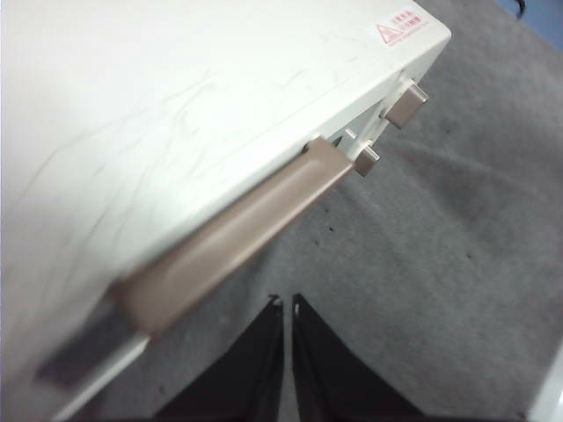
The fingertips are 24.7 centimeters off the work surface.
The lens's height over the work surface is 36.5 centimeters.
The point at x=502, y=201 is 0.0 centimeters above the work surface.
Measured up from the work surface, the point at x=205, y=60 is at 20.9 centimeters.
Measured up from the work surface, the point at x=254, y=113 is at 20.8 centimeters.
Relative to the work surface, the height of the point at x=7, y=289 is 20.7 centimeters.
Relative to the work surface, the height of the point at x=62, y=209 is 20.7 centimeters.
